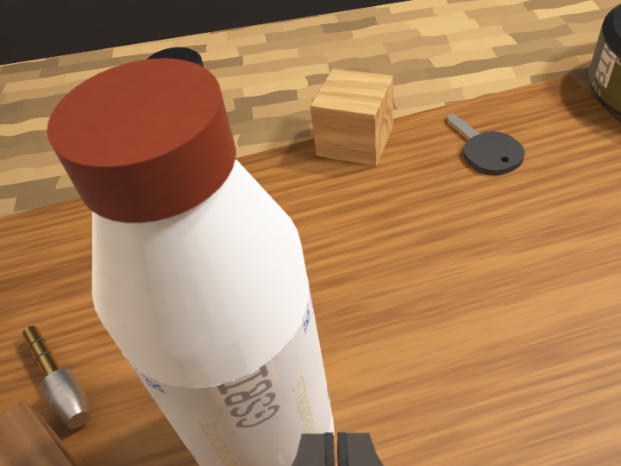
Operator: the move, not forward, that aims the claw at the bottle? Report lengths in cm. Format: JSON Use signs: + is right and up.
Robot: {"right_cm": -2.7, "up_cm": 4.3}
Operator: Which side would I find the key on relative to my fingers, left or right? Format: JSON
Robot: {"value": "right"}
Operator: To center the gripper on the plug, go left or right? Format: JSON
Robot: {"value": "left"}
Operator: Estimate the left/right move needed to align the gripper with the cube at (x=353, y=116). Report lengths in cm. Format: JSON Count right as positive.
Robot: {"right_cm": 1.3}
Operator: How should the TCP move, along its own three axes, to reach the spot at pixel (x=104, y=88)? Report lengths in cm. Format: JSON Positive means right and up and forward.
Robot: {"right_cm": -4.2, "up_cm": 7.4, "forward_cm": 1.0}
Operator: From the wrist cam's point of view, where is the spot at pixel (x=482, y=210) relative to the gripper's aim, horizontally and vertically? Report lengths in cm. Format: JSON Use signs: + is right and up.
Robot: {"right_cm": 7.1, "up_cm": 0.7}
